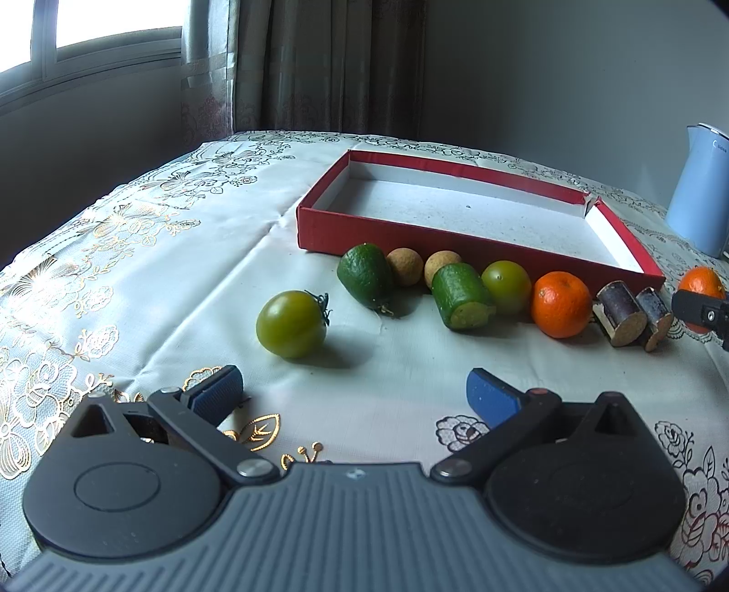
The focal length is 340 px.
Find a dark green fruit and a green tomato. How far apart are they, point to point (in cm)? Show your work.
Dark green fruit: pixel (365, 273), depth: about 19.4 cm
Green tomato: pixel (292, 324), depth: about 15.2 cm
Offset in the image plane: about 4.2 cm
Depth offset = 19.4 - 15.2 = 4.2 cm
Distance = sqrt(offset in the image plane^2 + depth offset^2) = sqrt(4.2^2 + 4.2^2) = 5.9 cm
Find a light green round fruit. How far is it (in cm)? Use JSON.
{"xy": [506, 287], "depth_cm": 18.8}
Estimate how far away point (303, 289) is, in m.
0.214
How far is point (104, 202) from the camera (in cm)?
33.6
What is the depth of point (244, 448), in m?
0.069
